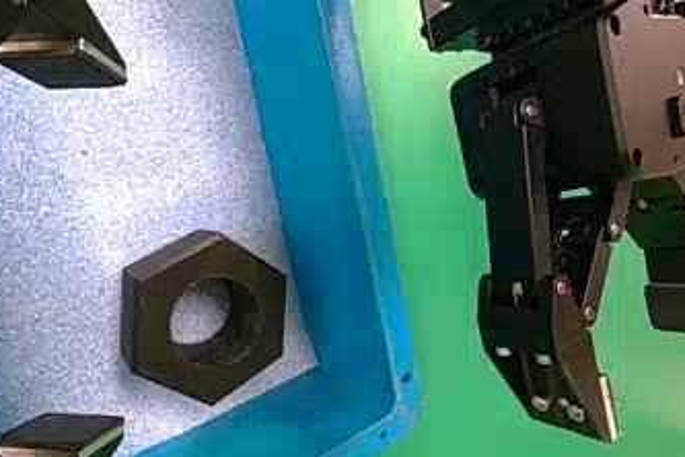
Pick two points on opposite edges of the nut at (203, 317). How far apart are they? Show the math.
True span ~ 9.6 cm
Endpoints: (203, 231), (203, 402)
Apparent span = 402 - 231 = 171 px
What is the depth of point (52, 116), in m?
0.238
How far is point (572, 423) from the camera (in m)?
0.133
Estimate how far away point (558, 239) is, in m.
0.136
